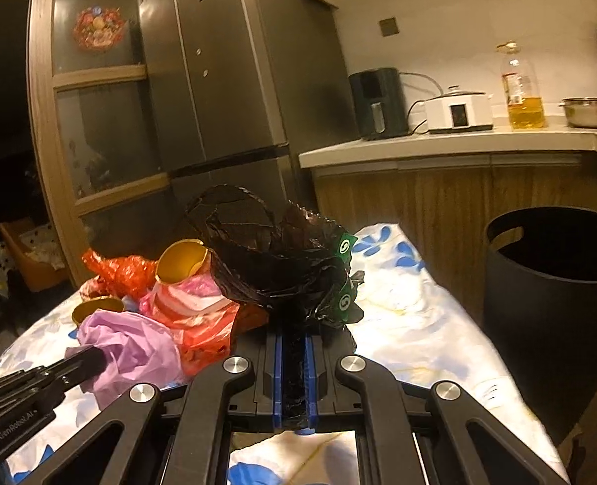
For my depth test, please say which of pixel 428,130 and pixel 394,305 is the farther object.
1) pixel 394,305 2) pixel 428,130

2

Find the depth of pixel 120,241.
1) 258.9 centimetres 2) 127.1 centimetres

2

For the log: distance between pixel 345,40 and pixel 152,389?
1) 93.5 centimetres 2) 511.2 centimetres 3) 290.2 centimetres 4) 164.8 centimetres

4

